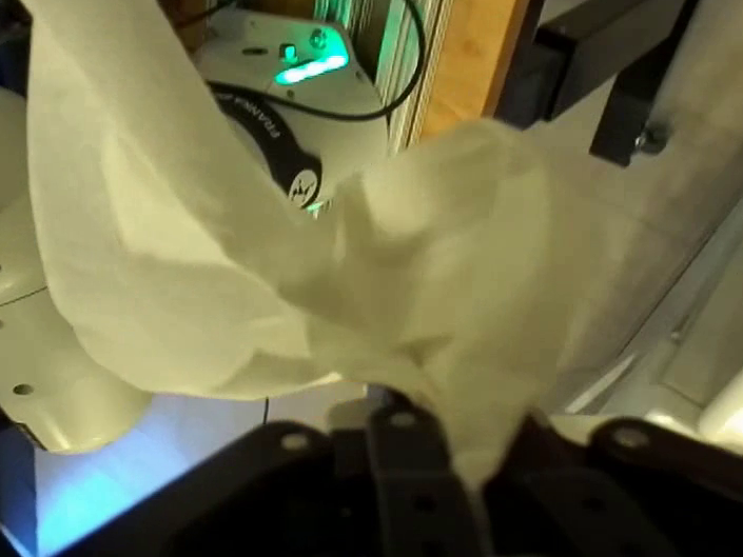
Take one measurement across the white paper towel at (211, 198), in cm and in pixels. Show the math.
Actual span: about 11.4 cm
Edge pixels: (28, 102), (551, 377)
Span in pixels = sqrt((551 - 28)^2 + (377 - 102)^2) = 591 px
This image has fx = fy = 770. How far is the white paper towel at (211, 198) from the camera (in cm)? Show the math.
Distance from the camera = focal length * actual span / span in pixels = 770 * 11.4 / 591 = 14.9 cm
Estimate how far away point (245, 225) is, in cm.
15.7
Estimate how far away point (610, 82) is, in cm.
142.0
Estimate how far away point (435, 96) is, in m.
0.685
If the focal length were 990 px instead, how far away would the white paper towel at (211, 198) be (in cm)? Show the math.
Distance from the camera = focal length * actual span / span in pixels = 990 * 11.4 / 591 = 19.1 cm
